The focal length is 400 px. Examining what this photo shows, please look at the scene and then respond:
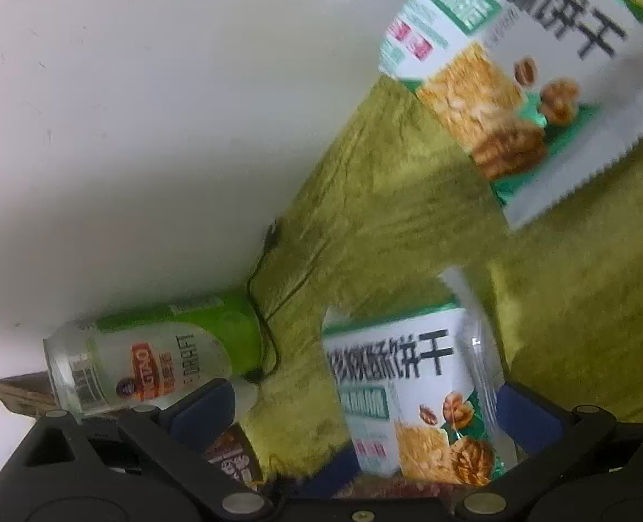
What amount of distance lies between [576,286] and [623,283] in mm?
18

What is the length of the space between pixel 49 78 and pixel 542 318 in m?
0.205

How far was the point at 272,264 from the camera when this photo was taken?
0.291 metres

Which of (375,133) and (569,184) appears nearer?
(569,184)

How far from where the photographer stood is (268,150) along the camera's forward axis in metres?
0.210

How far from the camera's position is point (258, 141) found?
201 mm

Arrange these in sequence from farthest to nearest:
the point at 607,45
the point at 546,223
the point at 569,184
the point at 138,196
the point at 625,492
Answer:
the point at 138,196, the point at 546,223, the point at 569,184, the point at 607,45, the point at 625,492

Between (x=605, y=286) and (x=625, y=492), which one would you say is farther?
(x=605, y=286)

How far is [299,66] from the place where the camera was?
0.548 ft

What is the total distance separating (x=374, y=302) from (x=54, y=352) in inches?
8.08

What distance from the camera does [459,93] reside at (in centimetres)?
12.5

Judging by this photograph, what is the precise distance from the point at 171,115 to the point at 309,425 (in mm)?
223

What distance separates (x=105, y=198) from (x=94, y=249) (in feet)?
0.137

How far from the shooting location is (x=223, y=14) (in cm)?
12.8

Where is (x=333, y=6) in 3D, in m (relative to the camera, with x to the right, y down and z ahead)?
(0.002, -0.103, 0.144)

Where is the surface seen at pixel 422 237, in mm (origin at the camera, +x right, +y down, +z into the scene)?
(46, -11, 184)

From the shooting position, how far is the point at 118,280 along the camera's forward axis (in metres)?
0.244

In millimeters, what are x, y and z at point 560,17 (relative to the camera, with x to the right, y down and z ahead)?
(68, -74, 91)

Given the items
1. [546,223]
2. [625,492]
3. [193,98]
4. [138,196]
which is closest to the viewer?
[625,492]

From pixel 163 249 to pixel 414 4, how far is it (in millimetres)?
192

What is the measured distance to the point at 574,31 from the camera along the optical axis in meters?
0.089

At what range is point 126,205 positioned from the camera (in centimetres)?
19.4

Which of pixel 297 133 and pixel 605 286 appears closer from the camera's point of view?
pixel 605 286
